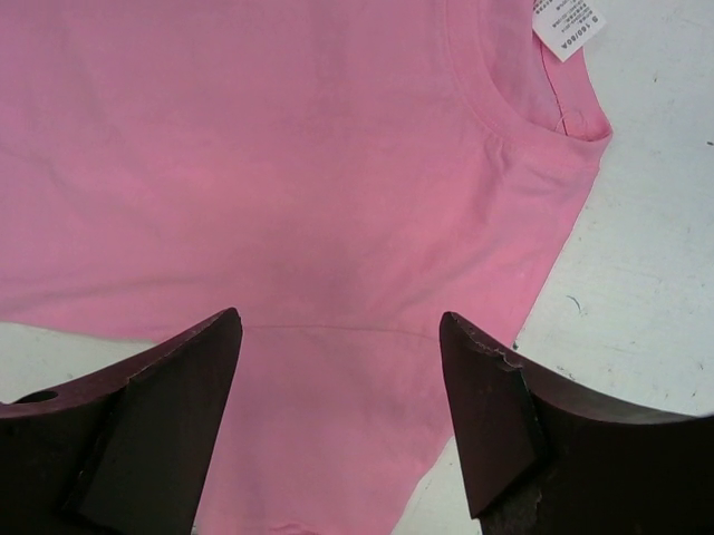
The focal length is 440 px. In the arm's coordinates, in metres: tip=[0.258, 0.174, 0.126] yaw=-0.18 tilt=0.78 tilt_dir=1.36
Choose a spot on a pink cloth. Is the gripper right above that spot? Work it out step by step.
Pink cloth: at (348, 169)
Spot straight below the gripper: (341, 282)
Error right in the picture ≈ 0.003 m
Error up in the picture ≈ 0.065 m
Picture right, in the arm's axes = (cos(yaw), sin(yaw)) = (cos(-0.18), sin(-0.18)) = (0.984, -0.179)
Picture up, in the arm's axes = (-sin(yaw), cos(yaw)) = (0.179, 0.984)
Move = error right × picture right + error up × picture up = 0.003 × (0.984, -0.179) + 0.065 × (0.179, 0.984) = (0.015, 0.063) m
Target = tip + move = (0.258, 0.174) + (0.015, 0.063) = (0.273, 0.237) m
Distance to move = √(0.015² + 0.063²) = 0.065 m
Lined up (within 0.02 m)? 0.065 ≥ 0.02, so no
